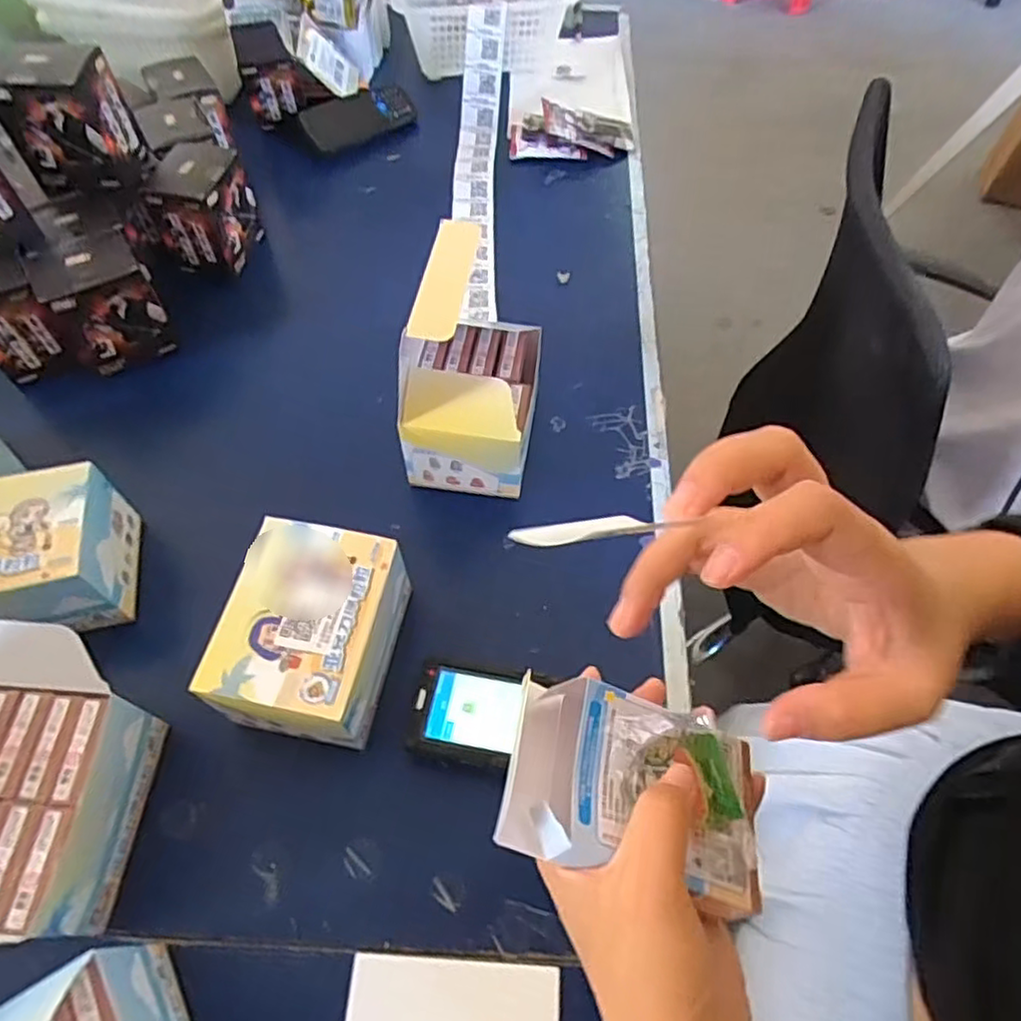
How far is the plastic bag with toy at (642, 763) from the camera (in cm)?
25.6
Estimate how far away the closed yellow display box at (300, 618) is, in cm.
49.6
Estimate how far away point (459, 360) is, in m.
0.516
